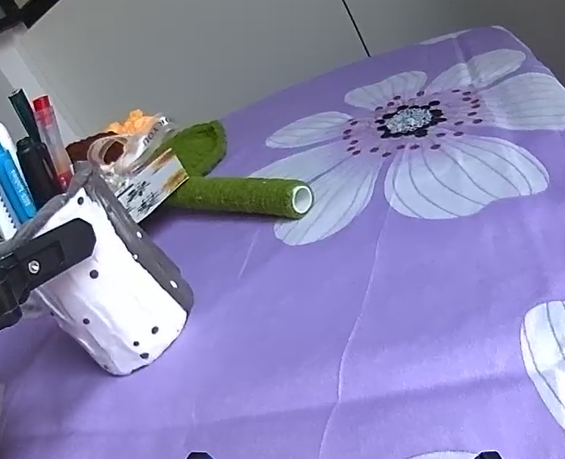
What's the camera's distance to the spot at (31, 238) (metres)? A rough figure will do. The camera is 0.19 m from the spot at (31, 238).
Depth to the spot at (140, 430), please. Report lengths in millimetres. 193 mm.
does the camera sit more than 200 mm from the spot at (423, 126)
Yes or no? Yes.
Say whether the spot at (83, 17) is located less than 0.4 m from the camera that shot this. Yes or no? No.
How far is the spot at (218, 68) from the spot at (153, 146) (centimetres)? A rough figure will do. Close to 35 cm.
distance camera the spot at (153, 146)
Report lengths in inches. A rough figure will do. Depth: 17 in.
